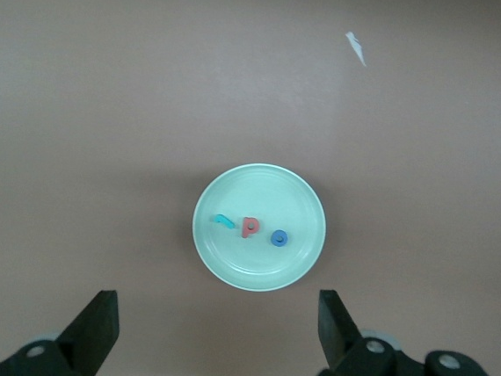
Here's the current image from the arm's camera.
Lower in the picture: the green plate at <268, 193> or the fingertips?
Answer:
In the picture, the fingertips appear lower than the green plate at <268, 193>.
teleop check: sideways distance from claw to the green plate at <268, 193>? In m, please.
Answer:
Roughly 0.052 m right.
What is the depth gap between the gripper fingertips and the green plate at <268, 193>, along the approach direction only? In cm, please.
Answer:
About 35.7 cm, forward only.
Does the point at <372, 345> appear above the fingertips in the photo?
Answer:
No.
